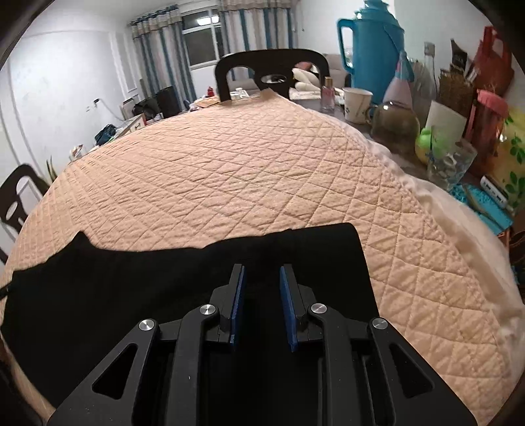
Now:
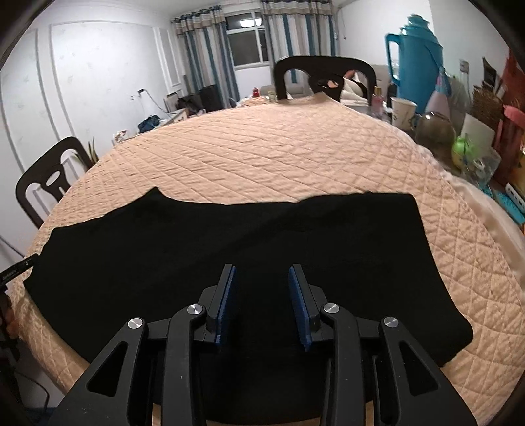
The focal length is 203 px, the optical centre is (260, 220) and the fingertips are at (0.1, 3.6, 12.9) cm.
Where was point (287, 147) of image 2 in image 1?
[215, 163]
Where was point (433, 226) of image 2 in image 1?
[387, 256]
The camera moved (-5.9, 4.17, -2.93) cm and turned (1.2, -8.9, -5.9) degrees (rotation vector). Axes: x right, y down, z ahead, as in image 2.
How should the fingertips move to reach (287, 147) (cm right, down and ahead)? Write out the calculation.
Match in image 1: (215, 163)
Lens distortion: too large to triangulate
Estimated depth: about 33.0 cm
Right of the camera: about 4.6 cm
Down from the camera: about -12.5 cm
From the fingertips = (right, down, depth) - fingertips = (4.6, -12.5, 33.0) - (0.1, 3.6, 12.9) = (4.5, -16.1, 20.1) cm
Would the fingertips close on that exact spot? no
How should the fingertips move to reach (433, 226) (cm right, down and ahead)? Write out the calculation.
Match in image 1: (387, 256)
Lens distortion: too large to triangulate
Estimated depth: about 16.4 cm
Right of the camera: about 19.2 cm
Down from the camera: about 0.7 cm
From the fingertips = (right, down, depth) - fingertips = (19.2, 0.7, 16.4) - (0.1, 3.6, 12.9) = (19.1, -2.9, 3.5) cm
Would the fingertips close on that exact spot? no
